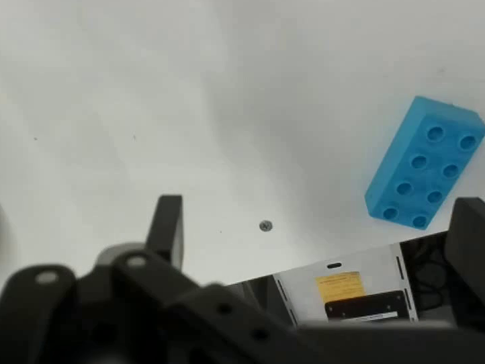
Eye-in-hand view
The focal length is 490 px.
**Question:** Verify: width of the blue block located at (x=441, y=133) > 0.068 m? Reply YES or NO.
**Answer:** NO

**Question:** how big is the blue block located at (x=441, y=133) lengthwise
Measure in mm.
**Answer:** 65 mm

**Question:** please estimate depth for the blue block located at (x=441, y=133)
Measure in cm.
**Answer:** 23.3 cm

